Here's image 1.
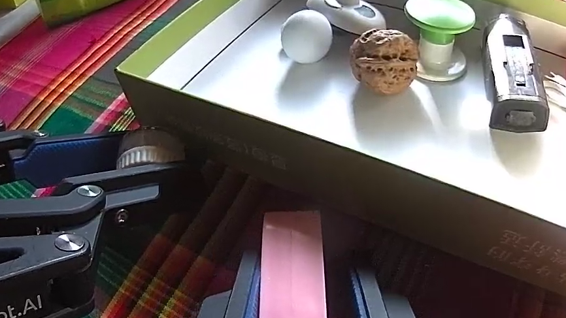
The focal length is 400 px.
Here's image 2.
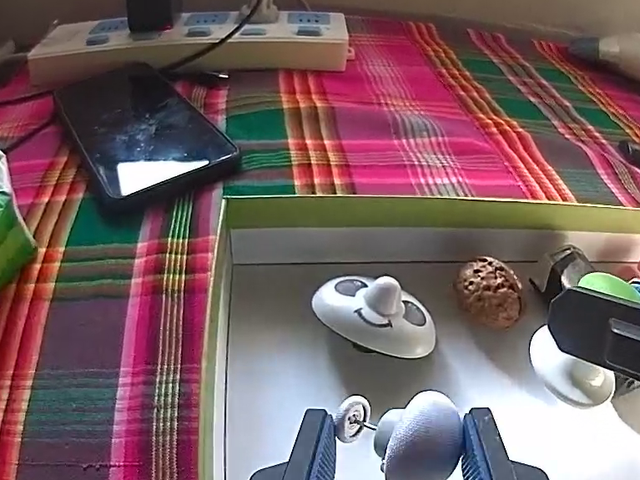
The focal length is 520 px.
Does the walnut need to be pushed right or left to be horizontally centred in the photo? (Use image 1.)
Left.

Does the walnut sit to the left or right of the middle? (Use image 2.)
Right.

